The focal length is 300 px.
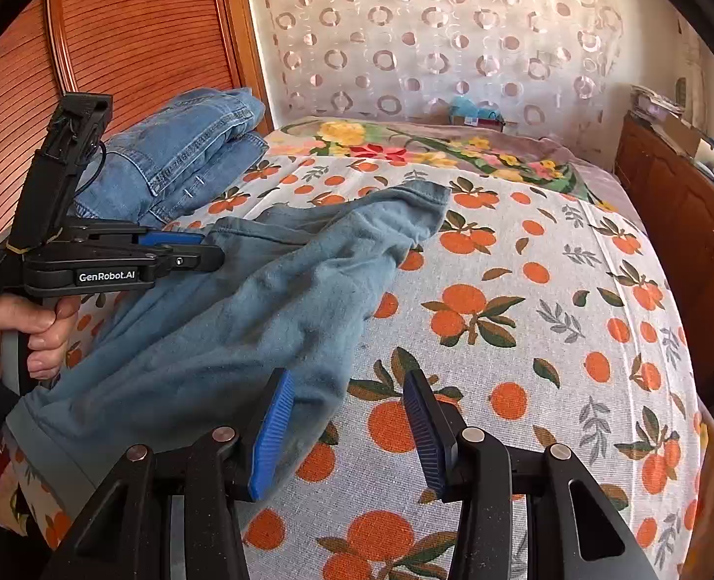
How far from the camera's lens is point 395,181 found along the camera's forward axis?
289 mm

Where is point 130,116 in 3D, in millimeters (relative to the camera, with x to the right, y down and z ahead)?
(-669, -533, 618)

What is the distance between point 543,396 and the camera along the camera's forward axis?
0.133 meters

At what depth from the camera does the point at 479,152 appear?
3.113 feet

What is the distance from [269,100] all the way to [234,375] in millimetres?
2358

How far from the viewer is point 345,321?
14.6 cm

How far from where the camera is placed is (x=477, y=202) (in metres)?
0.255

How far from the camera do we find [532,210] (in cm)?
24.4

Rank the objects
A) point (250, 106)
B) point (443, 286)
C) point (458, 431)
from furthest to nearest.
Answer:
point (250, 106) → point (443, 286) → point (458, 431)

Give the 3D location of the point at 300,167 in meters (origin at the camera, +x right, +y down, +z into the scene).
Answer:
(-0.065, -0.143, 0.333)

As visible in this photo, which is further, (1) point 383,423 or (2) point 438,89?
(2) point 438,89

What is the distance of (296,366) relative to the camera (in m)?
0.134

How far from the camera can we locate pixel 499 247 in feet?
0.697

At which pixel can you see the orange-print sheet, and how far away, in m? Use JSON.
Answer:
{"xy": [523, 309], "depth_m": 0.172}

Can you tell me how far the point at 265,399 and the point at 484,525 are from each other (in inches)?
2.98

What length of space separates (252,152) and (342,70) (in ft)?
5.964

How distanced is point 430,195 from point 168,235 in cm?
19.5

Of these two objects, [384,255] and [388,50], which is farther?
[388,50]
